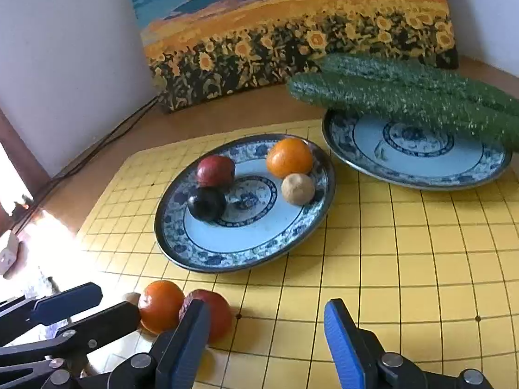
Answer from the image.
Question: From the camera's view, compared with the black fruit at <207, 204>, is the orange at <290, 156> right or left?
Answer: Right

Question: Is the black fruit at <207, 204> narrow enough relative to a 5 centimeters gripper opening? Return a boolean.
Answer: True

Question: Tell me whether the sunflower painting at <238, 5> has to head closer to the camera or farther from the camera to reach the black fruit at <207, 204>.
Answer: Closer

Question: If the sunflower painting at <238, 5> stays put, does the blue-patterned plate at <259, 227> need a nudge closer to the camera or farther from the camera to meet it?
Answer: Farther

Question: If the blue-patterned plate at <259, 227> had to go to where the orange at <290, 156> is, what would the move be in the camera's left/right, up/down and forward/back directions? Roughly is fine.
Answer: 2 centimeters to the right / 5 centimeters up / 0 centimeters forward

